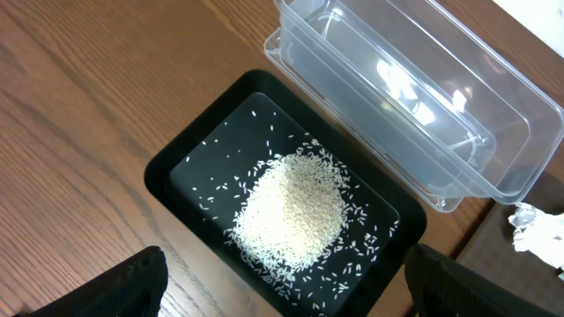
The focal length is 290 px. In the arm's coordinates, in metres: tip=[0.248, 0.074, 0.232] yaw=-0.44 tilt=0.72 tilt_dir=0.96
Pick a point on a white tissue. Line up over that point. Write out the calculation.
White tissue: pixel (539, 227)
Where the gripper would land: (251, 239)
Offset right in the image: about 0.346 m
Offset up in the image: about 0.017 m
Image right, in the arm's axes = (cos(yaw), sin(yaw)) = (cos(-0.44), sin(-0.44)) = (0.905, -0.426)
Image up, in the arm's axes = (-sin(yaw), cos(yaw)) = (0.426, 0.905)
Move = offset right * image right + offset up * image up = 0.346 * (0.905, -0.426) + 0.017 * (0.426, 0.905) = (0.320, -0.132) m
Goal = tip + move = (0.248, 0.074) + (0.320, -0.132) = (0.568, -0.058) m
Length of the move = sqrt(0.320^2 + (-0.132)^2) = 0.346 m
Lined up before the move (within 0.02 m)? 0.346 >= 0.02, so no
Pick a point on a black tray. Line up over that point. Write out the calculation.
Black tray: pixel (222, 159)
Where the gripper would land: (251, 239)
Offset right in the image: about -0.039 m
Offset up in the image: about 0.091 m
Image right, in the arm's axes = (cos(yaw), sin(yaw)) = (cos(-0.44), sin(-0.44)) = (0.905, -0.426)
Image up, in the arm's axes = (-sin(yaw), cos(yaw)) = (0.426, 0.905)
Move = offset right * image right + offset up * image up = -0.039 * (0.905, -0.426) + 0.091 * (0.426, 0.905) = (0.003, 0.099) m
Goal = tip + move = (0.248, 0.074) + (0.003, 0.099) = (0.251, 0.173) m
Length of the move = sqrt(0.003^2 + 0.099^2) = 0.099 m
Lined up before the move (within 0.02 m)? 0.099 >= 0.02, so no
